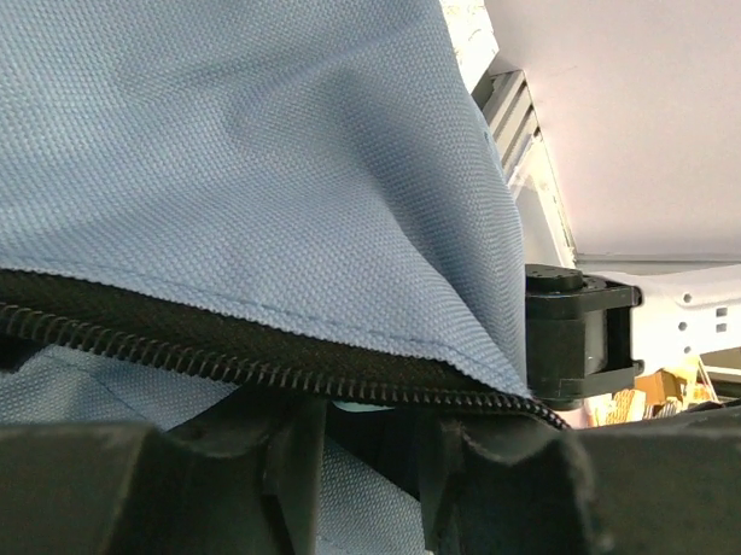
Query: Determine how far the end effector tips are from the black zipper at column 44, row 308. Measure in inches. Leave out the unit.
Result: 3.5
